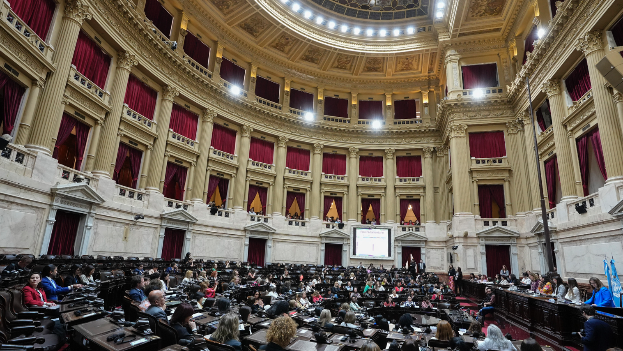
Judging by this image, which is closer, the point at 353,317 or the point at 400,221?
the point at 353,317

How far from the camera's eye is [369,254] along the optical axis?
25422 mm

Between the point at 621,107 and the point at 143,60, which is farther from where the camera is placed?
the point at 143,60

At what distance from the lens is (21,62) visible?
11.5 m

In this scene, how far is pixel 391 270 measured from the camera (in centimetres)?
2192

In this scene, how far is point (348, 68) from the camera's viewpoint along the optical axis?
1148 inches

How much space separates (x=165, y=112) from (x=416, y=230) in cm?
1957

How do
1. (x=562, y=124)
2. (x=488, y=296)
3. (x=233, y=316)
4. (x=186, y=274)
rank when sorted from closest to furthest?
1. (x=233, y=316)
2. (x=186, y=274)
3. (x=488, y=296)
4. (x=562, y=124)

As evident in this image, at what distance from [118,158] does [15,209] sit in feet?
20.9

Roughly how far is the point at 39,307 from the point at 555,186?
21.7 meters

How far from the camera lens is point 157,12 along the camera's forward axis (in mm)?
19594

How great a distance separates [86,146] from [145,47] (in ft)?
21.1

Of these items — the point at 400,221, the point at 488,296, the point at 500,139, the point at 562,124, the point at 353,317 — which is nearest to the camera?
the point at 353,317

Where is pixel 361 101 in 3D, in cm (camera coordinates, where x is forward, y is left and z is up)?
(2962, -444, 653)

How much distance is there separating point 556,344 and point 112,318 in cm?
978

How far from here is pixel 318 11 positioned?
2656 centimetres

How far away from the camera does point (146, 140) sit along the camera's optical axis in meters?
18.8

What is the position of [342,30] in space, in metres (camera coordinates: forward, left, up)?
(27.66, -2.58, 11.96)

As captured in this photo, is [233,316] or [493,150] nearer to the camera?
[233,316]

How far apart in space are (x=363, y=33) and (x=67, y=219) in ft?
80.3

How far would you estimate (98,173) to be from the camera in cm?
1549

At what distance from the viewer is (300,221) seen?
83.6ft

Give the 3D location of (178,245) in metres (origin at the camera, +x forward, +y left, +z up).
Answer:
(19.55, 7.75, -4.11)
